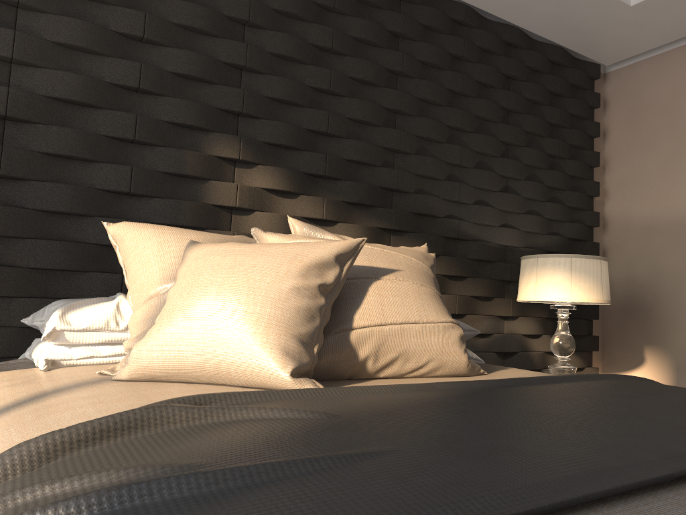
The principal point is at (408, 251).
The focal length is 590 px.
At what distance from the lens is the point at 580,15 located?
333 centimetres

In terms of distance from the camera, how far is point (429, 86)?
9.99ft

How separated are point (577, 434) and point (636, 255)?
312 centimetres

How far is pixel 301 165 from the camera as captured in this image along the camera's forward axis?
103 inches

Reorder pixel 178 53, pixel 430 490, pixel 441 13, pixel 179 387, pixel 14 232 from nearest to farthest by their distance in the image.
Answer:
pixel 430 490 → pixel 179 387 → pixel 14 232 → pixel 178 53 → pixel 441 13

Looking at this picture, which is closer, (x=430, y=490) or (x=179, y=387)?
(x=430, y=490)

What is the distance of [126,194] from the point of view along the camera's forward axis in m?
2.21

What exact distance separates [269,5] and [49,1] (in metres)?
0.85

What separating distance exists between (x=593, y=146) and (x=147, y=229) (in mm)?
3016

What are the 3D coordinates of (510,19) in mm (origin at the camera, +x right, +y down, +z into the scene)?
(593, -1339, 3406)

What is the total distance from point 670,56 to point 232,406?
12.1ft

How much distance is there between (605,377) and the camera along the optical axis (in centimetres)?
162

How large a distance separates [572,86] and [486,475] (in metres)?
3.52

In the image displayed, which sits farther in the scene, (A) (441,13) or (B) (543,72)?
(B) (543,72)

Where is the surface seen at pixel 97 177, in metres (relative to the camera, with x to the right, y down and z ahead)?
(-1.12, -0.27, 2.13)

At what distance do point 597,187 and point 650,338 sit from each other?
39.8 inches

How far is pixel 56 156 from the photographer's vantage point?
2.07 metres

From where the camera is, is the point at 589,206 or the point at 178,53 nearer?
the point at 178,53

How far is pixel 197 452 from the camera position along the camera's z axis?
73 centimetres

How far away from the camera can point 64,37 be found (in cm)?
208

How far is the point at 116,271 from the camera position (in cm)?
217

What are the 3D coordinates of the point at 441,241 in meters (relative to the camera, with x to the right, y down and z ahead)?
(0.17, -0.05, 3.06)

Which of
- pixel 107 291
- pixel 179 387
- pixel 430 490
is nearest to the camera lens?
pixel 430 490
